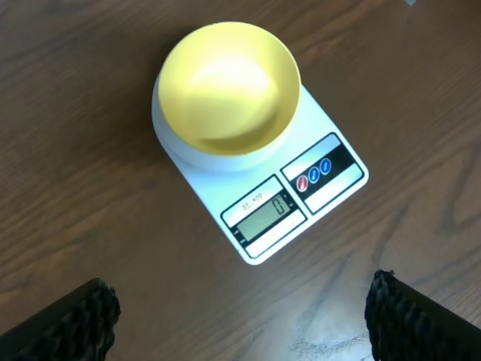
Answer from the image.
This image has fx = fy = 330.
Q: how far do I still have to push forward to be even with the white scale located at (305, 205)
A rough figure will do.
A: 0.21 metres
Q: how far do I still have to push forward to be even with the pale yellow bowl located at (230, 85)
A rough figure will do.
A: 0.25 metres
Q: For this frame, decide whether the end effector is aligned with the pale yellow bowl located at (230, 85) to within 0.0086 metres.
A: no
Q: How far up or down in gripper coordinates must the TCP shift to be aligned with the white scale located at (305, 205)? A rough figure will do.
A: 0.09 metres down
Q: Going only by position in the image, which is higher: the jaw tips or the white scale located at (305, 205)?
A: the white scale located at (305, 205)
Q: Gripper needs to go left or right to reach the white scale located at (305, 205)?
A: right
